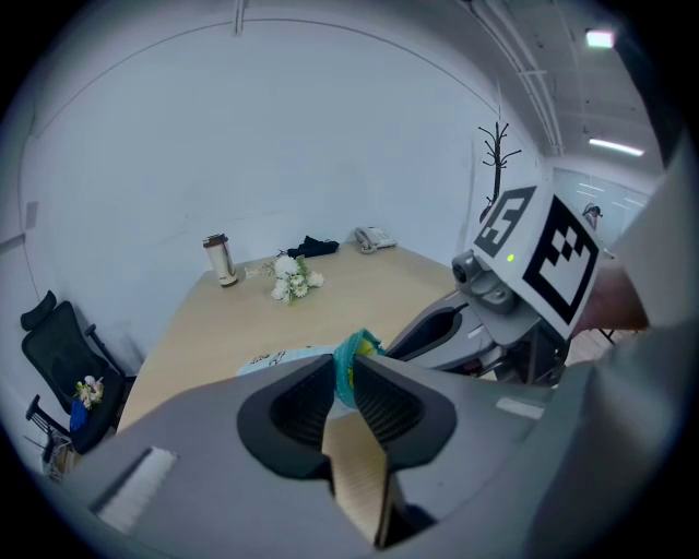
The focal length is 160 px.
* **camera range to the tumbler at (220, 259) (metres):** 0.477
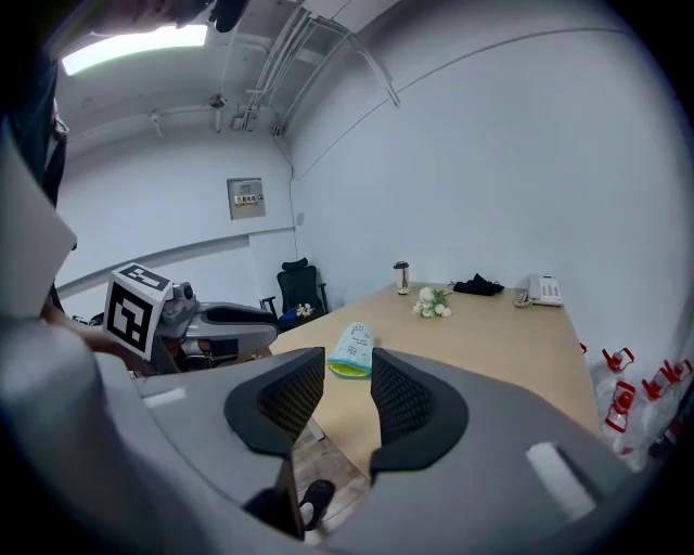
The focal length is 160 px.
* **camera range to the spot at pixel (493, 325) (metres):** 0.447
